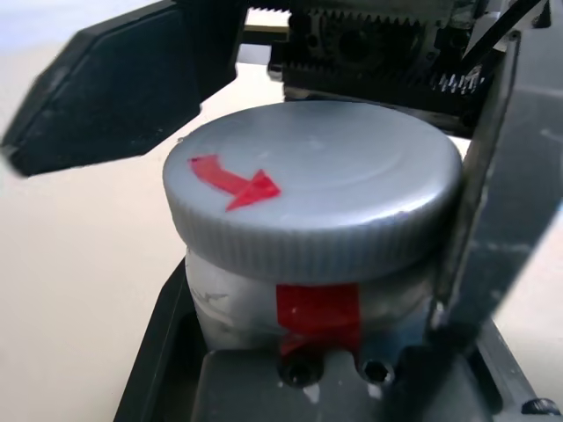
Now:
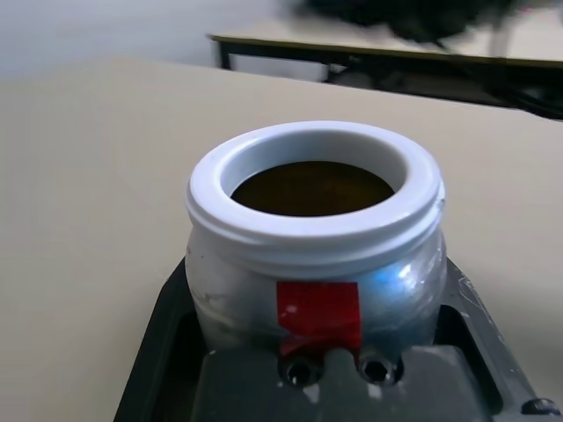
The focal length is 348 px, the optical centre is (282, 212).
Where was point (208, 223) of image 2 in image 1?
moved
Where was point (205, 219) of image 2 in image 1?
moved
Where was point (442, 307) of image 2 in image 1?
on the gripper
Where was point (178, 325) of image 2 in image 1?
on the gripper
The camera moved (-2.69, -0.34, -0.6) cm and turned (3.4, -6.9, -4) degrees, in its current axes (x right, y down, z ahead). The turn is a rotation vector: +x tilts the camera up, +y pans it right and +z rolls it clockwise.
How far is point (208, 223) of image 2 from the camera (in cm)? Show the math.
Same point in image 1: it moved, so can't triangulate
Depth ≈ 6.7 cm
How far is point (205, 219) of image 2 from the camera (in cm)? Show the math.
Same point in image 1: it moved, so can't triangulate
Depth ≈ 6.8 cm
